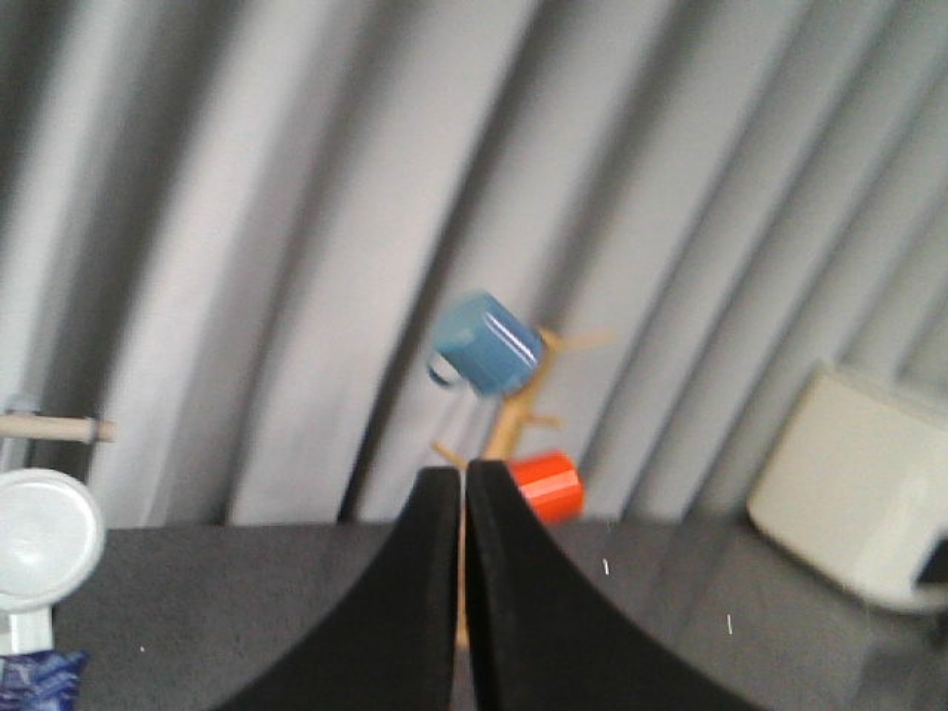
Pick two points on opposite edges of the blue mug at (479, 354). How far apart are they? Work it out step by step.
Real size ≈ 7.3 cm
Edge pixels: (460, 379), (511, 314)
Size in pixels = √((511 - 460)² + (379 - 314)²) = 83 px
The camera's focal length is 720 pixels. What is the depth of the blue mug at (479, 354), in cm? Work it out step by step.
Distance from the camera = focal length · real size / size in pixels = 720 · 7.3 / 83 = 63.3 cm
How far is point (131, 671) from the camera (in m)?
0.506
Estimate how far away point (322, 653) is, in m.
0.066
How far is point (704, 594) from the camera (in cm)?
83.5
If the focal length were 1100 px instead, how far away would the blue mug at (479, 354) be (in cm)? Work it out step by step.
Distance from the camera = focal length · real size / size in pixels = 1100 · 7.3 / 83 = 96.7 cm
